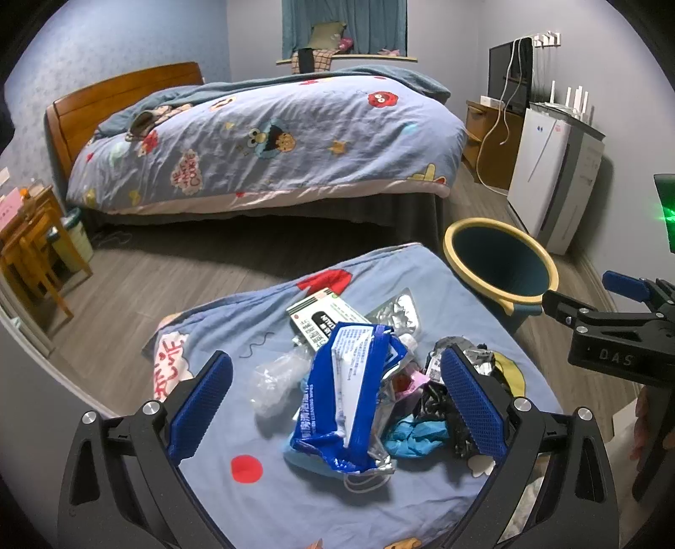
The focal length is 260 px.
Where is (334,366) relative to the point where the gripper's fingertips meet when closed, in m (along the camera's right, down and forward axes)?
(-0.003, 0.046, 0.098)

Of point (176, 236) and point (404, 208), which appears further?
point (176, 236)

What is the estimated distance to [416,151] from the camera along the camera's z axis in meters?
0.478

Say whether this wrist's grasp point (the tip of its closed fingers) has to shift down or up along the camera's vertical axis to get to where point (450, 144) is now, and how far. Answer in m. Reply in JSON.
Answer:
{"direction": "up", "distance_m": 0.318}

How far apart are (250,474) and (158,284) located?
2.691 ft

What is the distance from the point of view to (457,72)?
1969 millimetres

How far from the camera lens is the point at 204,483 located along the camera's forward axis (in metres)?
0.197

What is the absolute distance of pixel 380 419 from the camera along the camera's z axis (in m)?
0.222

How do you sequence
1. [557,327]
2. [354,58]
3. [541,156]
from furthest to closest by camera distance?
[354,58]
[541,156]
[557,327]

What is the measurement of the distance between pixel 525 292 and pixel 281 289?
53.8 centimetres

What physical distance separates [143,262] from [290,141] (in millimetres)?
807

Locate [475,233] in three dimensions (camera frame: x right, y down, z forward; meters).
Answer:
(0.318, -0.104, 0.533)

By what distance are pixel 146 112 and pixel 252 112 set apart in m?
0.559

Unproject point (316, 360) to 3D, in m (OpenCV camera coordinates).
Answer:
(-0.021, 0.079, 0.246)

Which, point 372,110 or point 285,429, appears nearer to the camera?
point 285,429

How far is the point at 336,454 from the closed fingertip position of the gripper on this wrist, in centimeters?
13.0

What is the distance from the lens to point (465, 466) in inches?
8.28

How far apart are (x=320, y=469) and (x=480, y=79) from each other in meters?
3.395

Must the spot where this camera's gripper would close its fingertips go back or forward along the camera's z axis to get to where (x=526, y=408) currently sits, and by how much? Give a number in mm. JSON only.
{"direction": "back", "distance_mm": 72}

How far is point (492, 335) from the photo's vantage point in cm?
33.9

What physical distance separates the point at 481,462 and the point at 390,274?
32.6cm

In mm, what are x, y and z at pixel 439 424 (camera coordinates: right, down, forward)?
(104, 147, 219)

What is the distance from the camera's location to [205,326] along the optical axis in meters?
0.351

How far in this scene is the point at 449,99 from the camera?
2247 mm

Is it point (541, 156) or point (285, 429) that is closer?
point (285, 429)

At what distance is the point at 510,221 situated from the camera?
1.047m

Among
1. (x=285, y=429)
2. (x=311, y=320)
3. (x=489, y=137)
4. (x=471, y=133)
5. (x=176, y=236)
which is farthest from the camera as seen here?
(x=471, y=133)
